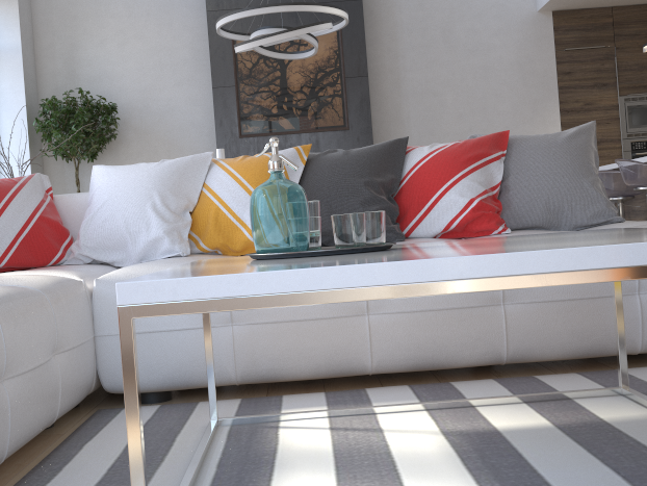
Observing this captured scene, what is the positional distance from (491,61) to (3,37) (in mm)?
4719

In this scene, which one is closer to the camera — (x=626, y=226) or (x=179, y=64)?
(x=626, y=226)

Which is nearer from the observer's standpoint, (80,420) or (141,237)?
(80,420)

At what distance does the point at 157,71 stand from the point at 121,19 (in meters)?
0.63

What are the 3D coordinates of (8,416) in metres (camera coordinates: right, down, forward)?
(-0.66, 0.36, 1.93)

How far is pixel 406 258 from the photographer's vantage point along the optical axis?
4.59 feet

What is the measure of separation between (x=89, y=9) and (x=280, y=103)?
215 cm

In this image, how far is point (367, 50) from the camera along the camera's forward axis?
9.15 m

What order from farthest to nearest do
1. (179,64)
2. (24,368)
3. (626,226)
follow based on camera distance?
1. (179,64)
2. (626,226)
3. (24,368)

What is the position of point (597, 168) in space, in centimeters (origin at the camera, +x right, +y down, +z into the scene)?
(107, -29, 363)

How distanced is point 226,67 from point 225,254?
18.7ft

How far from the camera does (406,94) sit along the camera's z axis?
9165mm

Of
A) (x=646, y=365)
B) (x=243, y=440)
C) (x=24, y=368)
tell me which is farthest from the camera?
(x=646, y=365)

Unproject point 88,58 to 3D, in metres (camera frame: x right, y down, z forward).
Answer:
(-2.33, -1.82, 9.08)

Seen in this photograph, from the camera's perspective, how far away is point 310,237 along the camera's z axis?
6.84 feet

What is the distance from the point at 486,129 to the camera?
919 cm

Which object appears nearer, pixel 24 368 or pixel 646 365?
pixel 24 368

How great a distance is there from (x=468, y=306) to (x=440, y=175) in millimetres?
793

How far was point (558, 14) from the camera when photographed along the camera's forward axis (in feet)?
30.2

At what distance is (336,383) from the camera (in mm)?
2994

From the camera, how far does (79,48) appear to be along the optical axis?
9.07 m

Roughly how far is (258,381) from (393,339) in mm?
431

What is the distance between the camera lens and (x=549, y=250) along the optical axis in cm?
133
